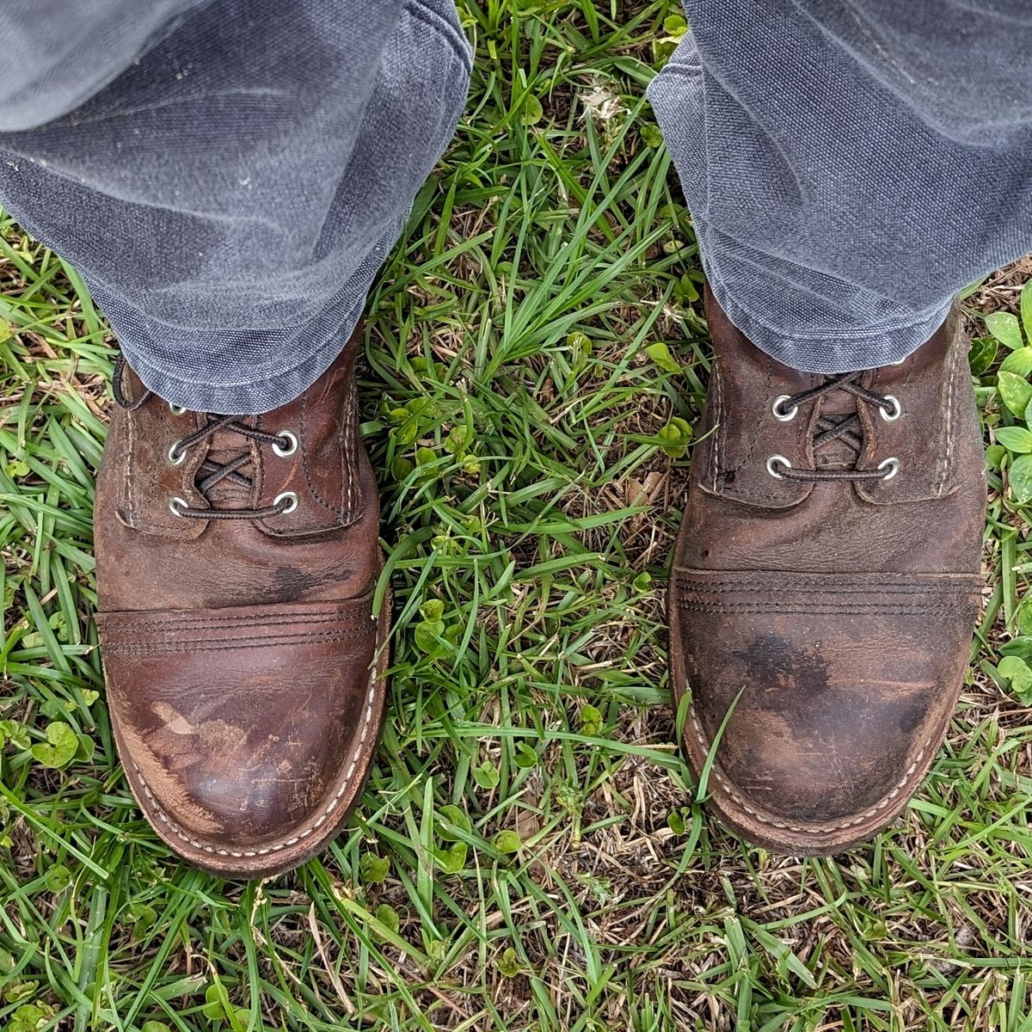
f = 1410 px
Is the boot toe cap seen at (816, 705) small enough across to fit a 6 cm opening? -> no
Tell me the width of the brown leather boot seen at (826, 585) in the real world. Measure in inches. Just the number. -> 5
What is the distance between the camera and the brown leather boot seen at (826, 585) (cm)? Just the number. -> 54
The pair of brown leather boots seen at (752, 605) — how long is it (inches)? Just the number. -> 13
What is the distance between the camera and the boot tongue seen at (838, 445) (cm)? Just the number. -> 54
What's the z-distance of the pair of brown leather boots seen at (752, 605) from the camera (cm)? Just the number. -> 55
